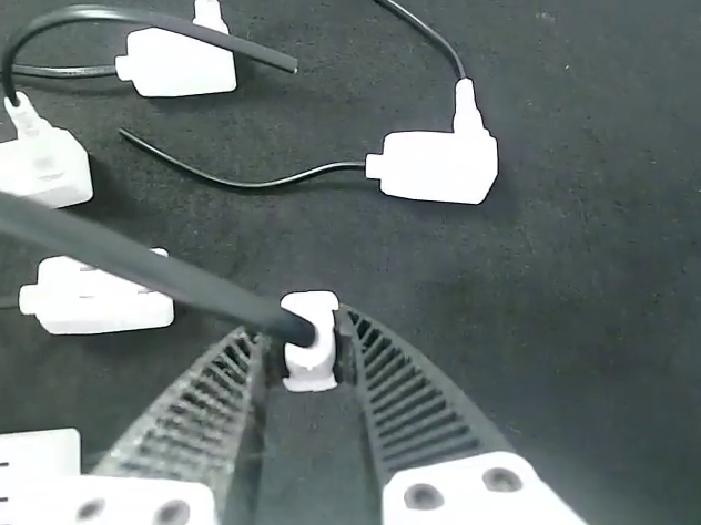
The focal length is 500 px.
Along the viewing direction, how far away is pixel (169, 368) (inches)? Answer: 8.4 inches.
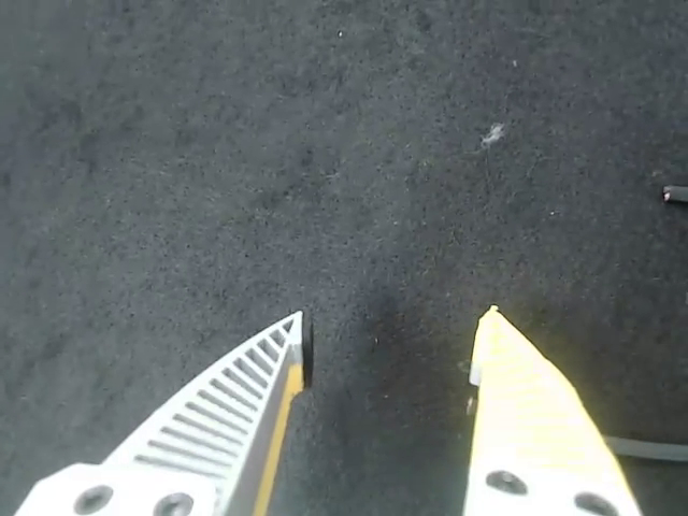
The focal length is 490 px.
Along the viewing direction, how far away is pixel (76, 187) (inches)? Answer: 6.6 inches.
